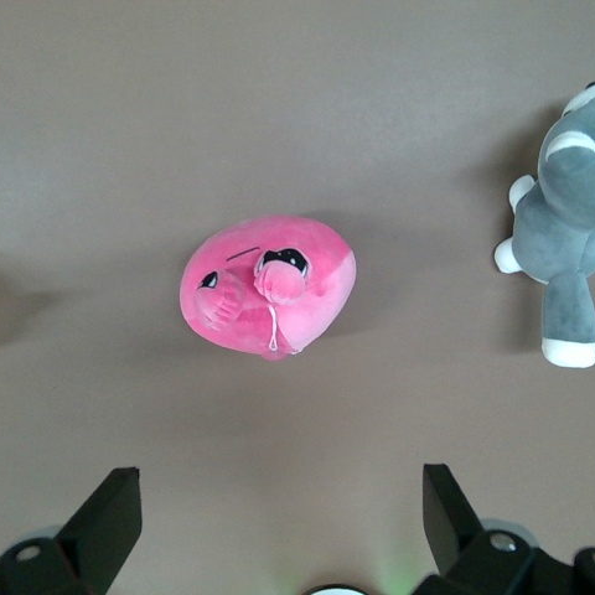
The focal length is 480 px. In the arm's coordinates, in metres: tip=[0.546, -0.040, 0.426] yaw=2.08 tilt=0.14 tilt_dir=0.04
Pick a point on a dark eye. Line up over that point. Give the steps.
Dark eye: at (288, 254)
Spot straight below the gripper: (319, 287)
Error right in the image ≈ -0.024 m
Error up in the image ≈ 0.036 m
Image right, in the arm's axes = (cos(yaw), sin(yaw)) = (cos(2.08), sin(2.08)) = (-0.487, 0.873)
Image up, in the arm's axes = (-sin(yaw), cos(yaw)) = (-0.873, -0.487)
Move = error right × image right + error up × image up = -0.024 × (-0.487, 0.873) + 0.036 × (-0.873, -0.487) = (-0.020, -0.038) m
New position = tip + move = (0.546, -0.040) + (-0.020, -0.038) = (0.526, -0.078) m
Distance to move = √((-0.020)² + (-0.038)²) = 0.043 m
Lined up already (within 0.02 m)? 0.043 ≥ 0.02, so no
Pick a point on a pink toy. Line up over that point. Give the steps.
Pink toy: at (268, 282)
Spot straight below the gripper: (319, 287)
Error right in the image ≈ -0.039 m
Error up in the image ≈ 0.017 m
Image right, in the arm's axes = (cos(yaw), sin(yaw)) = (cos(2.08), sin(2.08)) = (-0.487, 0.873)
Image up, in the arm's axes = (-sin(yaw), cos(yaw)) = (-0.873, -0.487)
Move = error right × image right + error up × image up = -0.039 × (-0.487, 0.873) + 0.017 × (-0.873, -0.487) = (0.004, -0.042) m
New position = tip + move = (0.546, -0.040) + (0.004, -0.042) = (0.550, -0.082) m
Distance to move = √(0.004² + (-0.042)²) = 0.042 m
Lined up already (within 0.02 m)? 0.042 ≥ 0.02, so no
